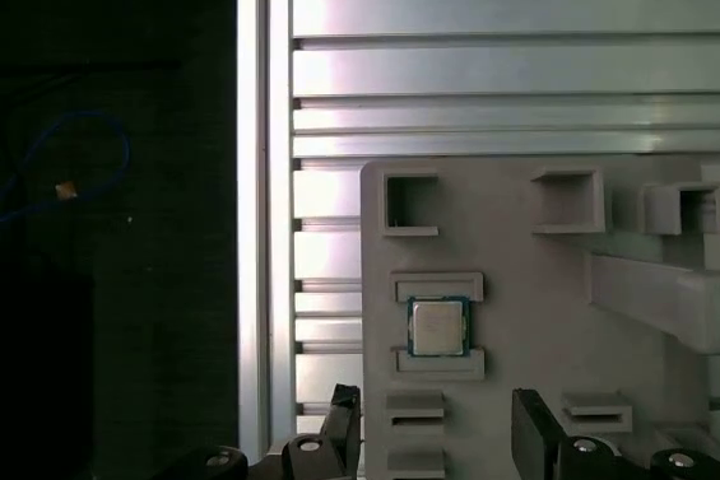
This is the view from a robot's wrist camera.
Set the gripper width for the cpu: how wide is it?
Approximately 3.7 cm.
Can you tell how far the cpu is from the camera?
Approximately 30.7 cm.
